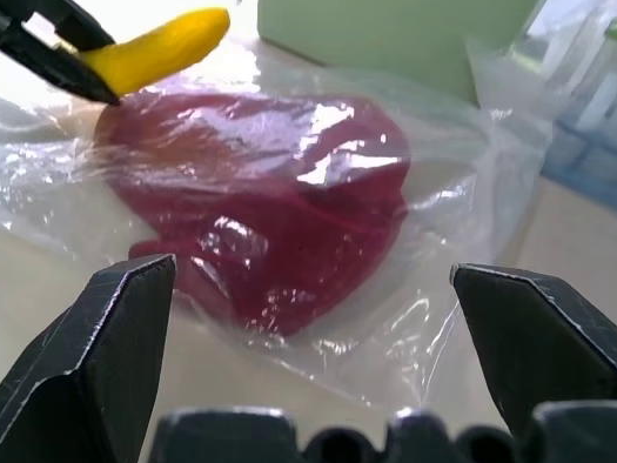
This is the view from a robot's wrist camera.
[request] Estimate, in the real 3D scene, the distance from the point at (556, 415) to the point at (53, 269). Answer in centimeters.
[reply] roughly 21.1 centimeters
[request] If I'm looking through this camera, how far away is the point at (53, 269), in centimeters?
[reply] roughly 20.5 centimeters
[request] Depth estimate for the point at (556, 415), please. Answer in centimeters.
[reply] roughly 5.2 centimeters
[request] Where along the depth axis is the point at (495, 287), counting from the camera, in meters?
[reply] roughly 0.087 meters
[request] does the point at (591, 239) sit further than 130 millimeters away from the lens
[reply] yes
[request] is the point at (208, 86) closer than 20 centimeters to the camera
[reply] no
